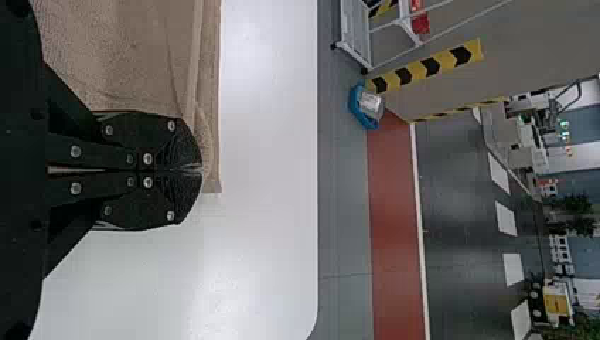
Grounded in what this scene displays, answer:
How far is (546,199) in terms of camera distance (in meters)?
11.96

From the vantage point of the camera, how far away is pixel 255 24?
0.40 metres

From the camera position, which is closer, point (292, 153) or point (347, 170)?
point (292, 153)

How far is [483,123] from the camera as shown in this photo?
19.175 feet

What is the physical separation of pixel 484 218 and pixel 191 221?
5390mm

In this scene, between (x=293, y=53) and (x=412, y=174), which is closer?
(x=293, y=53)

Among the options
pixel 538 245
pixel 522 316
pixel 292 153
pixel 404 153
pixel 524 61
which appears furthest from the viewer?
pixel 538 245

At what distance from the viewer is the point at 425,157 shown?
314.6cm

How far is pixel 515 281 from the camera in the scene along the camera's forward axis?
232.95 inches

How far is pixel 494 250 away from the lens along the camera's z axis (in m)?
4.98

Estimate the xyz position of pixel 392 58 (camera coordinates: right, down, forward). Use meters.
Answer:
(0.625, -0.779, 2.174)

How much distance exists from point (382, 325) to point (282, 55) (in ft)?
6.77

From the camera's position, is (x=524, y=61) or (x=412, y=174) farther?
(x=412, y=174)

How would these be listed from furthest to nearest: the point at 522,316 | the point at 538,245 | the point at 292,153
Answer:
the point at 538,245, the point at 522,316, the point at 292,153

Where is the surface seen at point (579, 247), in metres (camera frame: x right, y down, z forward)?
(10.208, 2.920, 11.324)

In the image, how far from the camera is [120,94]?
0.818ft

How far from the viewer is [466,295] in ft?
11.47

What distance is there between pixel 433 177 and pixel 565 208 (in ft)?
39.46

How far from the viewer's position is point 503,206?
6.21 m

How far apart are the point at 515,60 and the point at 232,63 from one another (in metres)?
2.16

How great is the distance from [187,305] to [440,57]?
2.14 metres

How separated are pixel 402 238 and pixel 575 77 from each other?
161.9 cm

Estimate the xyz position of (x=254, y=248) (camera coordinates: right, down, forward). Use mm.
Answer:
(-55, 87, 332)
